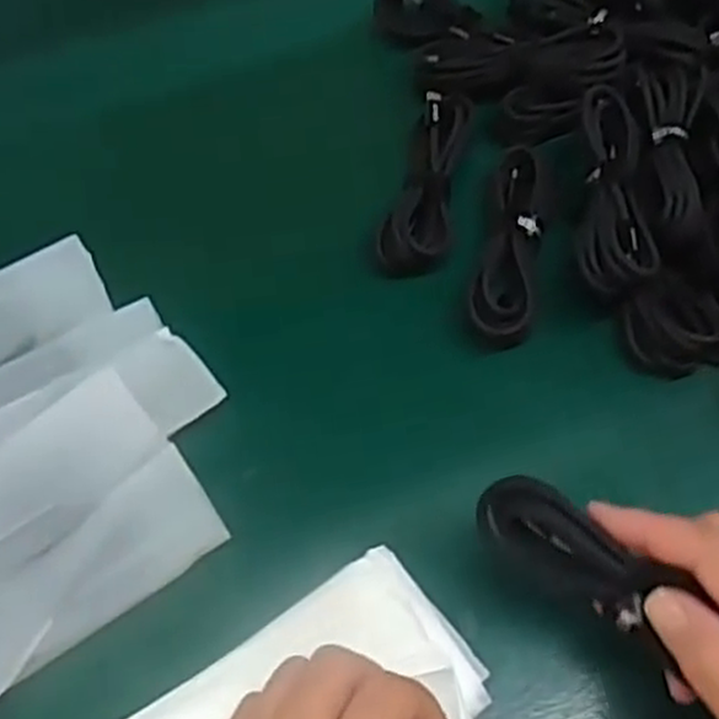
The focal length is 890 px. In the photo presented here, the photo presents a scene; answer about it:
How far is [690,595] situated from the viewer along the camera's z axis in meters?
0.295

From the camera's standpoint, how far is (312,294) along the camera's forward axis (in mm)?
478

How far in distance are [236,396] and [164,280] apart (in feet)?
0.236

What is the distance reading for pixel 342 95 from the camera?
0.490 metres

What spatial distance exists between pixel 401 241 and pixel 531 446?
4.80 inches

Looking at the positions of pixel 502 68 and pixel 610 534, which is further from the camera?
pixel 502 68

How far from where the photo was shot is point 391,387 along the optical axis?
474mm

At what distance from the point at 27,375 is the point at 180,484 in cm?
9.4

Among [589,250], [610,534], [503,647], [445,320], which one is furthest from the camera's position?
[445,320]

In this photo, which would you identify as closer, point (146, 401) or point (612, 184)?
point (146, 401)

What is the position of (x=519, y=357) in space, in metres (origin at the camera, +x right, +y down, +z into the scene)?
(0.082, -0.001, 0.453)

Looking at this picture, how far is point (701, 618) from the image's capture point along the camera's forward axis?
0.953ft

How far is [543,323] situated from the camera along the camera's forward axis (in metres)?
0.448

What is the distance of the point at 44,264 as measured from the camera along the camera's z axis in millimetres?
429

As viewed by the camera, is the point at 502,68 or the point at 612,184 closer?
the point at 612,184

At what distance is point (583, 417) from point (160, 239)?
237 mm

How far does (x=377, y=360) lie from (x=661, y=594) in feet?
0.700

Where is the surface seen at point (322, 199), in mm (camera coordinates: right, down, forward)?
(-20, -86, 479)

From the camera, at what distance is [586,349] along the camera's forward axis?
43.8 cm

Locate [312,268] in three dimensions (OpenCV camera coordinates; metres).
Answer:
(-0.025, -0.049, 0.477)

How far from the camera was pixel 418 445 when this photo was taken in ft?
1.544

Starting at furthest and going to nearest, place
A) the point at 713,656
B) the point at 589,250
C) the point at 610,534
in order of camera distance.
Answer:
the point at 589,250 → the point at 610,534 → the point at 713,656

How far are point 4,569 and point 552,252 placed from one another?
291 millimetres
